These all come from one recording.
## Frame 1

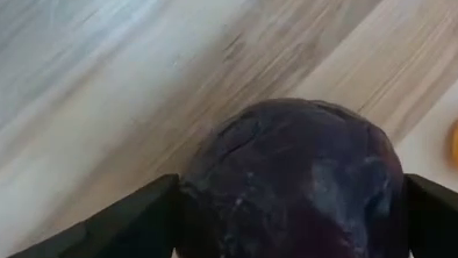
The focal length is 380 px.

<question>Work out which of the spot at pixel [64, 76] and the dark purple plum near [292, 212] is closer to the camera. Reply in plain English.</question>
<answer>The dark purple plum near [292, 212], it seems.</answer>
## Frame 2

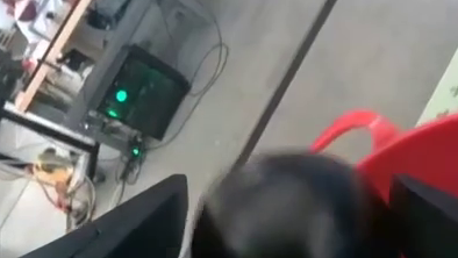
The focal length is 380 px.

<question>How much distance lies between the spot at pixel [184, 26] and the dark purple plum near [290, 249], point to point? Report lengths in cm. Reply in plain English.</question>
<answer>Somewhere around 351.6 centimeters.</answer>
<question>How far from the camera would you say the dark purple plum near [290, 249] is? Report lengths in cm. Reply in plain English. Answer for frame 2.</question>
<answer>It's roughly 8.0 centimeters from the lens.</answer>
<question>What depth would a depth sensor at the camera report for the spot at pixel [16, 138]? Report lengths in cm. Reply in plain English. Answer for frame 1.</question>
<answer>Roughly 12.4 centimeters.</answer>
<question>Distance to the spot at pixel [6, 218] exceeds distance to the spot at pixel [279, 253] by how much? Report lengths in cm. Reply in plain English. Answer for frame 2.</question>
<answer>404.7 centimeters behind.</answer>
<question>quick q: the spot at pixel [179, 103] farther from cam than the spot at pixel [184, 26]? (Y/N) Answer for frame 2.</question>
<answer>N</answer>
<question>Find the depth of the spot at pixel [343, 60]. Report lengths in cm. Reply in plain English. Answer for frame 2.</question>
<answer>Somewhere near 177.6 centimeters.</answer>
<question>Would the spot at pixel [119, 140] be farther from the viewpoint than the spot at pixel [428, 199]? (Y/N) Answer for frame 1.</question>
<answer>Y</answer>
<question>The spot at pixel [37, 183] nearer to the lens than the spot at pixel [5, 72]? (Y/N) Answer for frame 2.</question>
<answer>N</answer>
